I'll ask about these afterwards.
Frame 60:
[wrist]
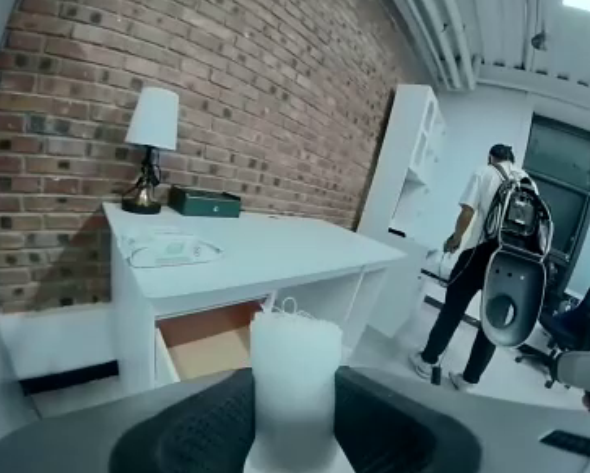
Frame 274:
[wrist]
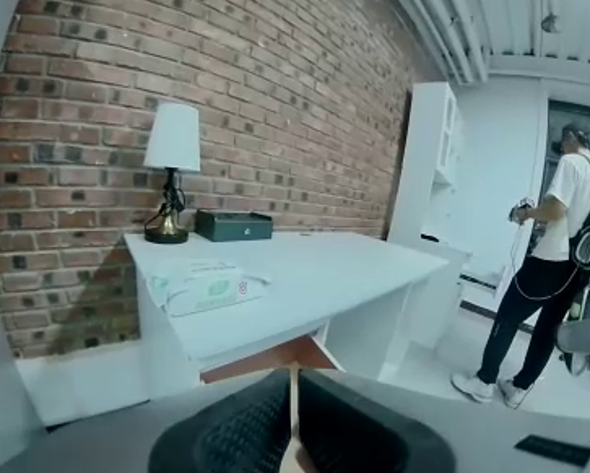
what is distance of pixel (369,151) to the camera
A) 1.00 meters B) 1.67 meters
B
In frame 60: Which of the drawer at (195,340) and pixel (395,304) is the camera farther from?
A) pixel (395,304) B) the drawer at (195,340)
A
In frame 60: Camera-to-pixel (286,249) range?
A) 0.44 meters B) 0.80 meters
B
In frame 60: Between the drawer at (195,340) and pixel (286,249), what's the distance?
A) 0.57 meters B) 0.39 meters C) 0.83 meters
B
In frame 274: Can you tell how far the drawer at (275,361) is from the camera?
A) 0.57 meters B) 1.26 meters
A
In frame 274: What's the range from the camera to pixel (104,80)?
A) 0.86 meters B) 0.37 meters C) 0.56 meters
C
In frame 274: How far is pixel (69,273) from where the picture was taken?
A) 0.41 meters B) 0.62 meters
B
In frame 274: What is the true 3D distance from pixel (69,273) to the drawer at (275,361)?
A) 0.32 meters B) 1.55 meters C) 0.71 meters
C
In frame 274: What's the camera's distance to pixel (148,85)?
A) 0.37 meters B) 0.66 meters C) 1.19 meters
B
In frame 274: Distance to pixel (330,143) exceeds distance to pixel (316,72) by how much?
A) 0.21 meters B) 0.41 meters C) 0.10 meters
A
